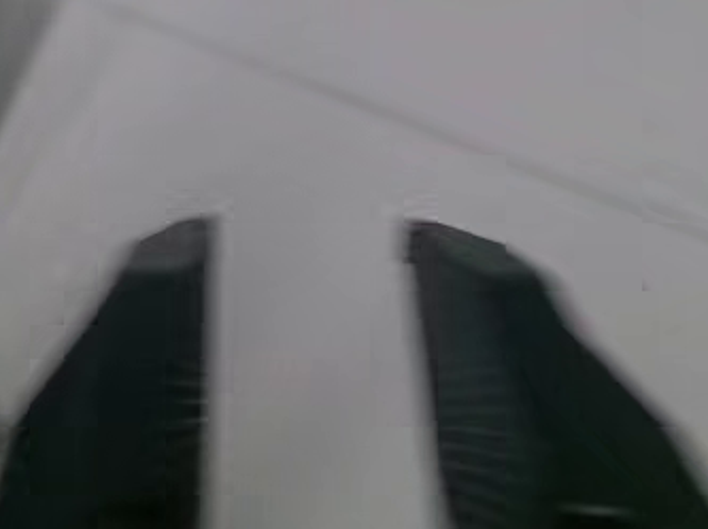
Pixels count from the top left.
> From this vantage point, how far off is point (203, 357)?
approximately 75 mm
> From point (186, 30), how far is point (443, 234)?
approximately 224 mm
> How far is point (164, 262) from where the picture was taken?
approximately 81 mm
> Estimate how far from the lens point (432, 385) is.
approximately 86 mm
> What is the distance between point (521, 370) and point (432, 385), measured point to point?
approximately 15 mm
